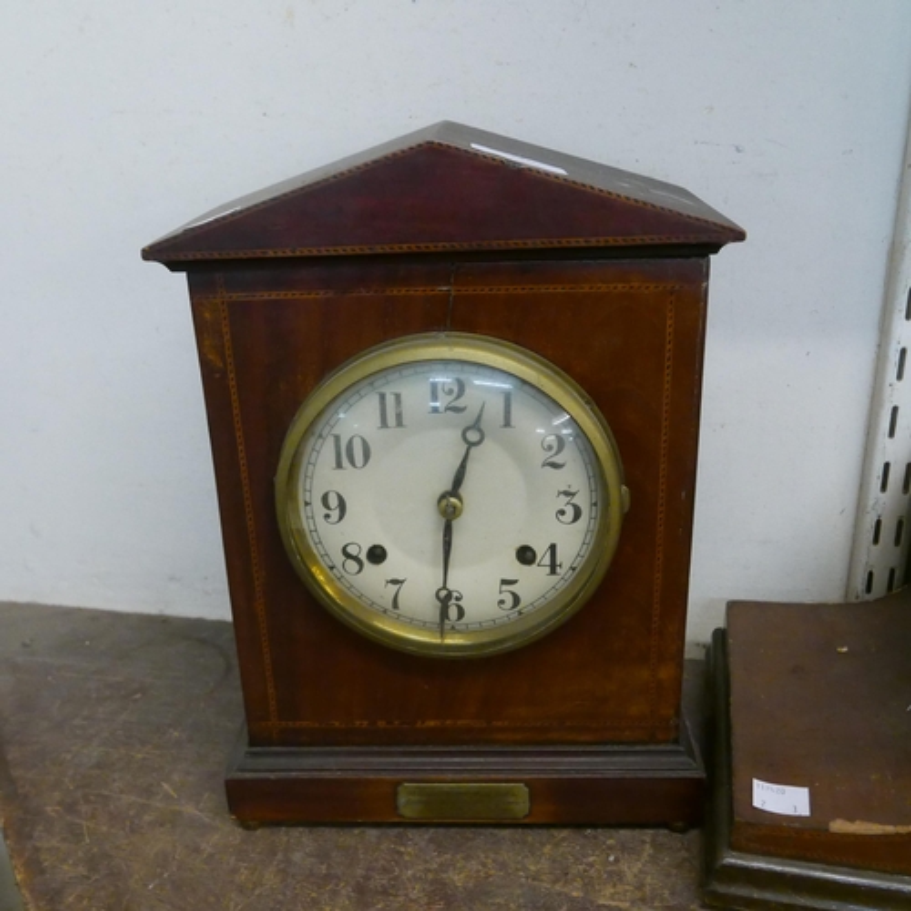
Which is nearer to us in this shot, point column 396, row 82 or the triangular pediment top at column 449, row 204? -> triangular pediment top at column 449, row 204
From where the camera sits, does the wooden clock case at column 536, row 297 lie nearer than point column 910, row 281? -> yes
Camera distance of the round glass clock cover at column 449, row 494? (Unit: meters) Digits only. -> 0.645
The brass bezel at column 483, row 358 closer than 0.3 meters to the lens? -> no
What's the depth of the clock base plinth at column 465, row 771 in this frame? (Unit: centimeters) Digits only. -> 69.1
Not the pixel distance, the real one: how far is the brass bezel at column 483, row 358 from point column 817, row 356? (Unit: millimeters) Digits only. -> 272
